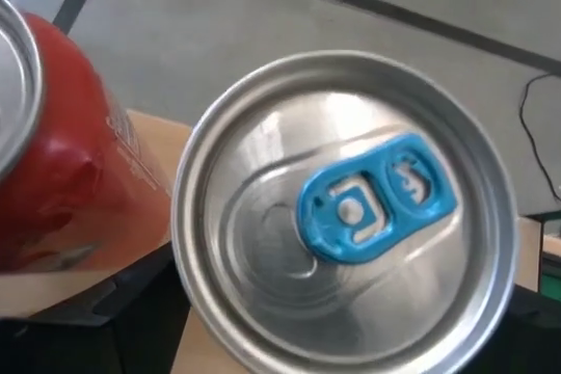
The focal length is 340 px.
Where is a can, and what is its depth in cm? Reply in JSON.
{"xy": [346, 232], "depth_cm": 6.7}
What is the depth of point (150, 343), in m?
0.07
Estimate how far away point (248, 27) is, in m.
1.32
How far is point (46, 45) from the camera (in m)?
0.07
